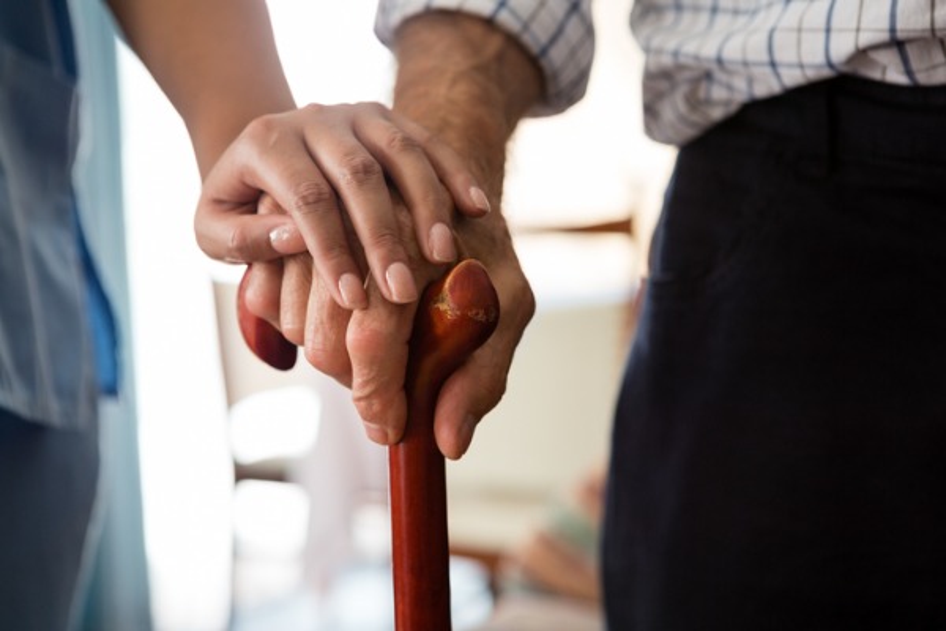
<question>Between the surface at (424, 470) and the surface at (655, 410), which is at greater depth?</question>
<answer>the surface at (655, 410)</answer>
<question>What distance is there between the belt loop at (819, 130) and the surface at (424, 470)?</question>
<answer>345 mm</answer>
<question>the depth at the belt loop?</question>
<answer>935 mm</answer>
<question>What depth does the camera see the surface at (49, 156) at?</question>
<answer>877 mm</answer>
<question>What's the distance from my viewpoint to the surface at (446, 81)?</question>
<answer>919 mm</answer>
